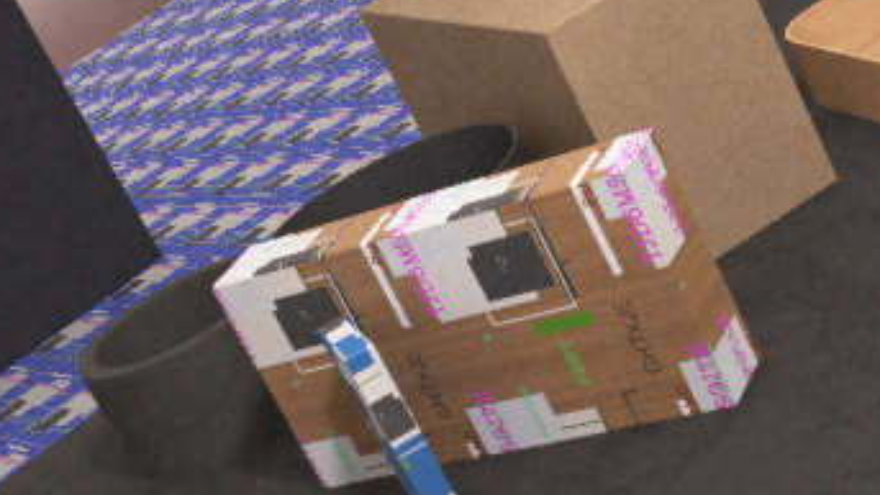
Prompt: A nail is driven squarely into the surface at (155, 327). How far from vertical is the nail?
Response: 90°.

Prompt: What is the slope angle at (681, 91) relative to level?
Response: 90°.

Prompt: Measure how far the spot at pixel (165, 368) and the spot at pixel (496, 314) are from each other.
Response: 0.170 m.

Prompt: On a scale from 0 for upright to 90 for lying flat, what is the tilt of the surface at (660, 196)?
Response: 0°.

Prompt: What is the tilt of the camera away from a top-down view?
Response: 72°.

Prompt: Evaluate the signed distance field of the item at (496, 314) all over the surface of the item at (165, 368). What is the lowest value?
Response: 0.055 m.

